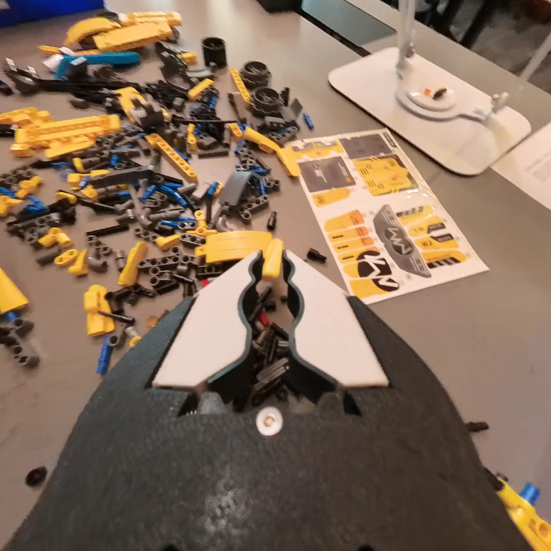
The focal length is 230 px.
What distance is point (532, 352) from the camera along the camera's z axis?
174mm

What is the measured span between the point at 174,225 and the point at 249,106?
177 millimetres

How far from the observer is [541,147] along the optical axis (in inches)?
10.88

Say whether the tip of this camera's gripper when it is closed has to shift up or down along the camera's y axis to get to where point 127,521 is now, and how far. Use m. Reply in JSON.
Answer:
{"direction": "down", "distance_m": 0.056}

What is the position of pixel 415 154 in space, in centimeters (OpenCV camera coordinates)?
(15.6, -13.6, 25.9)

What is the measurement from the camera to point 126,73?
0.919 feet

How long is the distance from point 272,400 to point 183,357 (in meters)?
0.10

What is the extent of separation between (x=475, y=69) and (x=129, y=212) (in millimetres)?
513

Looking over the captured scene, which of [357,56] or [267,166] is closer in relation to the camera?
[267,166]

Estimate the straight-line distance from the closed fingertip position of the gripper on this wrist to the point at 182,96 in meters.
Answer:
0.24

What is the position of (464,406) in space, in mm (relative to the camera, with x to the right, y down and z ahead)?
(127, 88, 155)

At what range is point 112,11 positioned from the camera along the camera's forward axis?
34.0cm

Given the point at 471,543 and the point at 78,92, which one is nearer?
the point at 471,543

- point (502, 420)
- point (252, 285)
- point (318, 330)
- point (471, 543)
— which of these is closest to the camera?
point (471, 543)

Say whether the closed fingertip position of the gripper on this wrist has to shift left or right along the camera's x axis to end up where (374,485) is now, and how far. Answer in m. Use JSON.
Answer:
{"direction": "right", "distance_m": 0.018}

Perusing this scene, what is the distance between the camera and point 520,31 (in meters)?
2.20

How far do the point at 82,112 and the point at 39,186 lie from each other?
0.11m

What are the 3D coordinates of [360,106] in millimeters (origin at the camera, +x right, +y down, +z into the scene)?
(105, -208, 285)

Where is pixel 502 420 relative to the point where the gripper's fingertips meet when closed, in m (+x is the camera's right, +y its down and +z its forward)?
(0.150, 0.111, 0.001)

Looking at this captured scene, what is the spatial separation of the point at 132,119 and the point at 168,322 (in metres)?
0.26

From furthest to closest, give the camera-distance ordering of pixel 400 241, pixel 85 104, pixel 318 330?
pixel 85 104
pixel 400 241
pixel 318 330

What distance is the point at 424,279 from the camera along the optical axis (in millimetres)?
194

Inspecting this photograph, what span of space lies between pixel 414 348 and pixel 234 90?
0.34m

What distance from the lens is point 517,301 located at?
0.19 metres

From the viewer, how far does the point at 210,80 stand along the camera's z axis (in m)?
0.27

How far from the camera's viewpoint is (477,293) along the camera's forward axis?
0.19 m

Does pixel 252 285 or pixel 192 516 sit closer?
pixel 192 516
